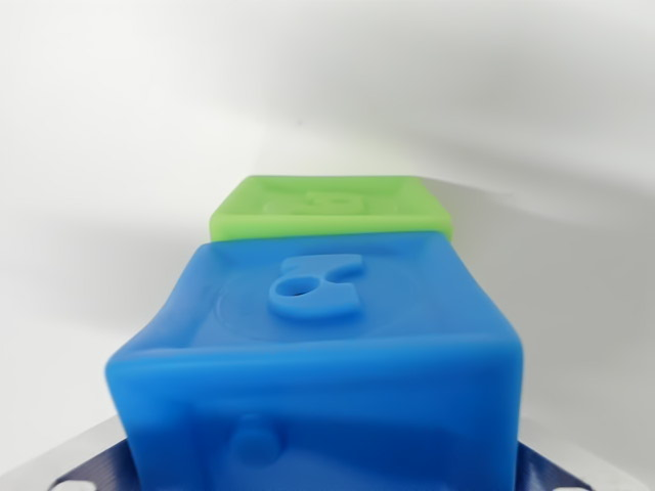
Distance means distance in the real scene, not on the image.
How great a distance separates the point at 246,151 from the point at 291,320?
98 mm

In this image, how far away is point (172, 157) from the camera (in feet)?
0.553

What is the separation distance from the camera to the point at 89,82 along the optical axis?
0.162m

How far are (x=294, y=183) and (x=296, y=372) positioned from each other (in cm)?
9.3

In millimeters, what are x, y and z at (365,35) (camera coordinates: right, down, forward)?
(9, -64, 158)

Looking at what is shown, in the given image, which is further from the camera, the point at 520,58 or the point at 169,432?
the point at 520,58

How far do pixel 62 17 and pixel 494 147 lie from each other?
13.9 centimetres

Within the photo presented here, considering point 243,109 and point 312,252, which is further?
point 243,109

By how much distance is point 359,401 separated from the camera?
0.074 meters

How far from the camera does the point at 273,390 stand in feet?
0.238

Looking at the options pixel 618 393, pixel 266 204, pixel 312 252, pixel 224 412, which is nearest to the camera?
pixel 224 412

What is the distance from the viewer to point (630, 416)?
0.647ft

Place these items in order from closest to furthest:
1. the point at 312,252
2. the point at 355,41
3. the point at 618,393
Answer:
the point at 312,252
the point at 355,41
the point at 618,393

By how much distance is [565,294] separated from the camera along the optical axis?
182 millimetres

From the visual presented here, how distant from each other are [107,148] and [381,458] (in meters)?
0.136

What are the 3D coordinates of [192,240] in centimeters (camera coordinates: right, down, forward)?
(-4.9, -0.2, 17.7)

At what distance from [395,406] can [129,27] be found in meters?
0.141

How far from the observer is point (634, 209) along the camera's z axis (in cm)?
17.3

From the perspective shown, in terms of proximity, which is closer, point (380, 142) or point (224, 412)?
point (224, 412)

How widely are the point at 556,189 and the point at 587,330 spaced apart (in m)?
0.054

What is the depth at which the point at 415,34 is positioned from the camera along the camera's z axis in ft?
0.517

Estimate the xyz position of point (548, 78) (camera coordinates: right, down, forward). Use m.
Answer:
(0.066, -0.052, 0.161)

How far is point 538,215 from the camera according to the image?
0.571ft
